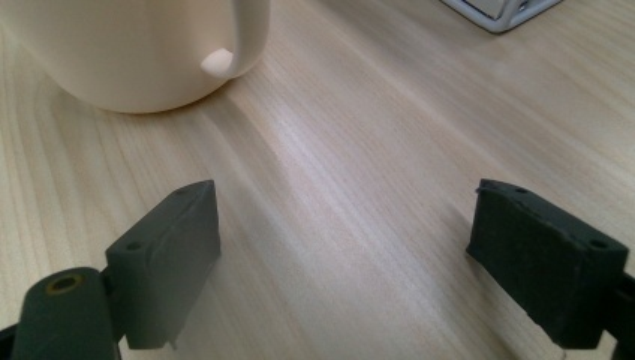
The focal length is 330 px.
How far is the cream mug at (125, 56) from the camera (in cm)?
10.7
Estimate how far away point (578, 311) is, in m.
0.06
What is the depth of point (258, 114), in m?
0.13
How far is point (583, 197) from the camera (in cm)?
11.1
